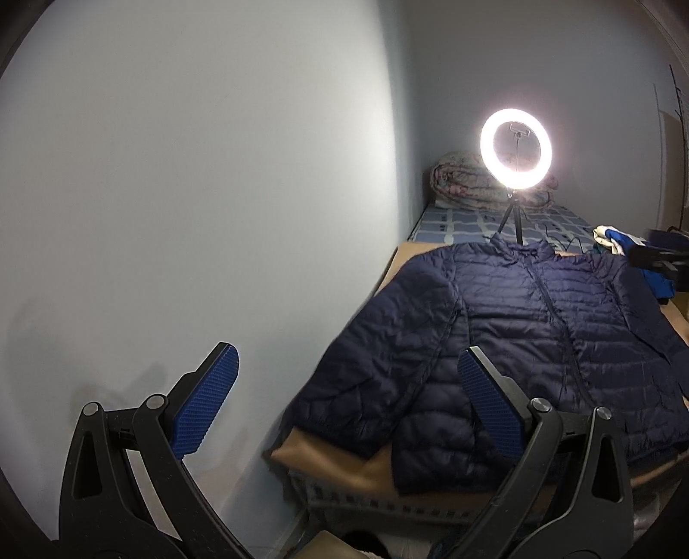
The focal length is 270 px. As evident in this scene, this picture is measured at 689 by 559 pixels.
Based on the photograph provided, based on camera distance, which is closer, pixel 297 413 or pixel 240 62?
pixel 240 62

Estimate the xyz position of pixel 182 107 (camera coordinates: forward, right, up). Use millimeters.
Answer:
(149, -128, 129)

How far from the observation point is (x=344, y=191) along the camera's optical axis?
452 millimetres

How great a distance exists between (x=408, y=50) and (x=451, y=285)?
4.115ft

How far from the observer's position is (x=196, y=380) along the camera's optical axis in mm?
75

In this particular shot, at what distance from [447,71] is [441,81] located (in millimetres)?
101

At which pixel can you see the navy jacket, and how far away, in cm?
(538, 327), 37.9 cm

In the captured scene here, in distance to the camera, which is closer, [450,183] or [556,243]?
[556,243]

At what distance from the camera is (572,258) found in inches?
22.76

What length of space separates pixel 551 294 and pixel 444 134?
1.469 m

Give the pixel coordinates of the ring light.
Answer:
(516, 148)

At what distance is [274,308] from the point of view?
0.993 feet

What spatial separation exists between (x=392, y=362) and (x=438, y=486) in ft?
0.685

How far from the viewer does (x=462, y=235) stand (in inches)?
37.31

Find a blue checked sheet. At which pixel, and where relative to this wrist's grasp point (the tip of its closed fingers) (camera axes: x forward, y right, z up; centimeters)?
(465, 222), offset (97.2, 54.4, 25.8)

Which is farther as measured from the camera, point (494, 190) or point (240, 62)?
point (494, 190)

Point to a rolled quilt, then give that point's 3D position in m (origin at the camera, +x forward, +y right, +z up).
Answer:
(461, 183), at (1.245, 0.607, 0.463)

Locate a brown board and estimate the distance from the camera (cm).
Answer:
[332, 449], 26.7 cm

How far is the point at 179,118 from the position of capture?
0.150m

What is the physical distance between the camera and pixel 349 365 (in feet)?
1.260

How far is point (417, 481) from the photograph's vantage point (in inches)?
8.00

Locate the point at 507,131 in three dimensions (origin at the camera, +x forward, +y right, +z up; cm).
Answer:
(66.3, 53.3, 46.2)
